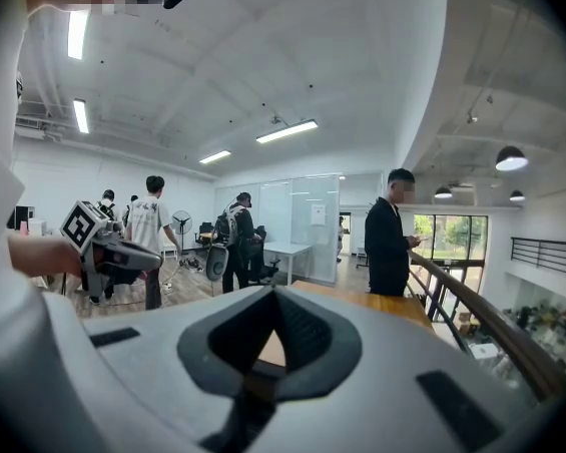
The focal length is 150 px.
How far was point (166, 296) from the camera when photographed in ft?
6.90

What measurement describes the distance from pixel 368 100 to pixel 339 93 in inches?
23.22

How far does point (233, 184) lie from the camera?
5048mm

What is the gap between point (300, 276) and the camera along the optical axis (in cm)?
360.9

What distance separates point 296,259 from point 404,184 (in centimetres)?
303.9

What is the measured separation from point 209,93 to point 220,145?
219.8 centimetres

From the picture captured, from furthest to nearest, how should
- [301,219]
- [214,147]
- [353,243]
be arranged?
[353,243] → [214,147] → [301,219]

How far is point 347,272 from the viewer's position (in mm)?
3927

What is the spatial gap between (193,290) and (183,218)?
11.009ft

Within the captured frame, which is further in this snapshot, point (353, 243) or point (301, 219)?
point (353, 243)

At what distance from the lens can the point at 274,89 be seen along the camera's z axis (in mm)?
2214

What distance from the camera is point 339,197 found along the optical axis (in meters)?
3.20

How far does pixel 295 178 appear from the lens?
12.146ft

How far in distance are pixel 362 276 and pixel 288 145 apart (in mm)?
3998

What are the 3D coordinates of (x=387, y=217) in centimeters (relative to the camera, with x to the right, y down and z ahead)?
(75.4, -5.0, 97.5)

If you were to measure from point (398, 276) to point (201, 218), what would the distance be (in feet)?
20.38

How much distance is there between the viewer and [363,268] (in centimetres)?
421.4

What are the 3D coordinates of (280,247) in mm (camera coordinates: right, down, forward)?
(-44, 449, 3286)

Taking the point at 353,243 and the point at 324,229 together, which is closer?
the point at 324,229

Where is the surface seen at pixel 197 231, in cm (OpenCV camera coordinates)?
(-335.1, 21.9, 549.1)

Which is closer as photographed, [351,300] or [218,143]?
[351,300]

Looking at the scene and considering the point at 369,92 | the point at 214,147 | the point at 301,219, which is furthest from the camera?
the point at 214,147

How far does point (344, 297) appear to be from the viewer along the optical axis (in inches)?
40.79
